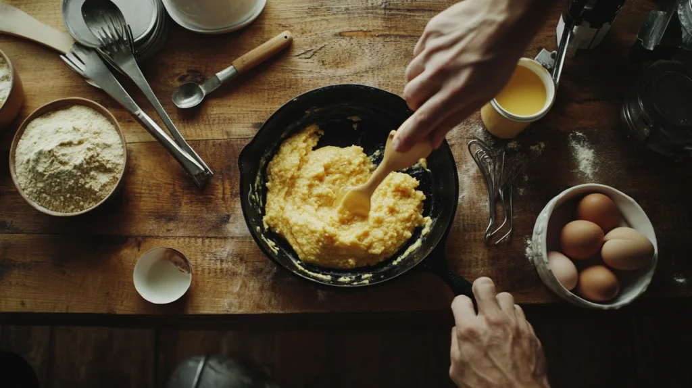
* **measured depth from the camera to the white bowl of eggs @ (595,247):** 67.9 centimeters
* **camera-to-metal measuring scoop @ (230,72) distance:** 77.2 centimeters
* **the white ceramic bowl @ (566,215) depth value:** 72.0 centimeters
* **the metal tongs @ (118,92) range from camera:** 75.3 centimeters
